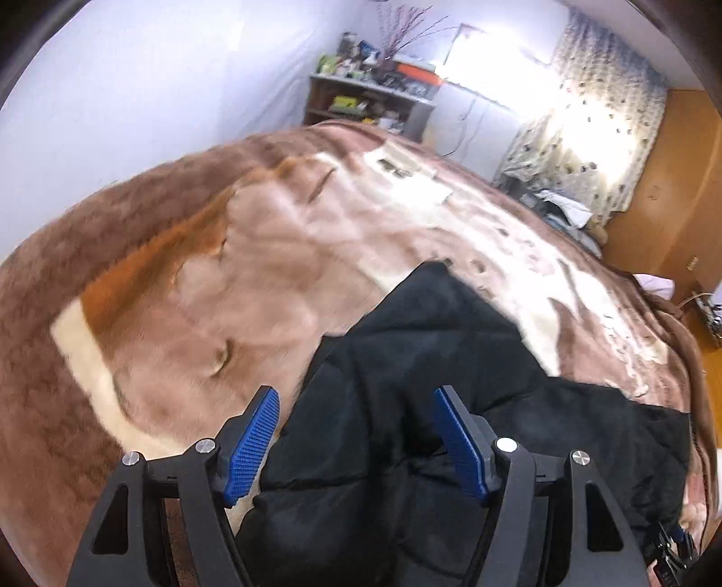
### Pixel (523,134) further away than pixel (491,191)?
yes

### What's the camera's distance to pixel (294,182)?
around 454 mm

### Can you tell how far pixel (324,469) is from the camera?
around 141 mm

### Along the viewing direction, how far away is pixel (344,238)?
around 401 mm

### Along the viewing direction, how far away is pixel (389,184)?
around 637 mm

